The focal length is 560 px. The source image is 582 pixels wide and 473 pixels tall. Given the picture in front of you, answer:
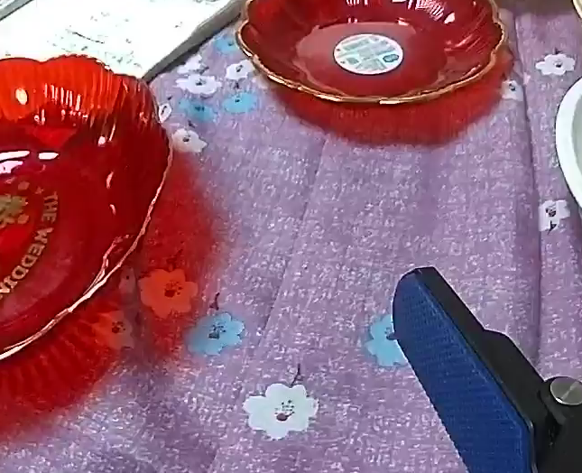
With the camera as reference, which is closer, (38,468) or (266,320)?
(38,468)

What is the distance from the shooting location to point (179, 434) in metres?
0.188

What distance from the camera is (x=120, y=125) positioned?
0.264 m

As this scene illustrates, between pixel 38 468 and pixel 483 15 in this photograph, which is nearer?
pixel 38 468

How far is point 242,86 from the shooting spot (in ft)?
1.021

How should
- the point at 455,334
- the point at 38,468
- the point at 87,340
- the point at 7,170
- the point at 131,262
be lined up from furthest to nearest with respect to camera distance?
1. the point at 7,170
2. the point at 131,262
3. the point at 87,340
4. the point at 38,468
5. the point at 455,334

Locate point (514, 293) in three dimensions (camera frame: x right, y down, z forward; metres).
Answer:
(0.092, 0.027, 0.215)

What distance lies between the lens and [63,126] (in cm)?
28.4

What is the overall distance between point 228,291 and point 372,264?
60mm

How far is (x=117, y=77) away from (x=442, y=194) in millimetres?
168

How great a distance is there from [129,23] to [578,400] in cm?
37.1

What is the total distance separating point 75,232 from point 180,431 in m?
0.113

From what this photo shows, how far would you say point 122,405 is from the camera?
194mm

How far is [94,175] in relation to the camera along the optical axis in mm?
269

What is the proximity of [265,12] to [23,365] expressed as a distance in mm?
248

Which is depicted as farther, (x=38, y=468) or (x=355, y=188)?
(x=355, y=188)

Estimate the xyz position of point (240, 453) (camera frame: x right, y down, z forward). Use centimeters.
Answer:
(-1.4, 7.6, 18.4)

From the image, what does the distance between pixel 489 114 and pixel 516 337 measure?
0.129 m

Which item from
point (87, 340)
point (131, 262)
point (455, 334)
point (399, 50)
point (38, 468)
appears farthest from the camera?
point (399, 50)

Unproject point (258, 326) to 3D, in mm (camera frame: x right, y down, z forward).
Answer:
(-12, 35, 216)

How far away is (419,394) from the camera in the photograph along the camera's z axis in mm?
194

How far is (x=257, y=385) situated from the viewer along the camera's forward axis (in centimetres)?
20.1

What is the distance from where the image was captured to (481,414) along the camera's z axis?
85 millimetres
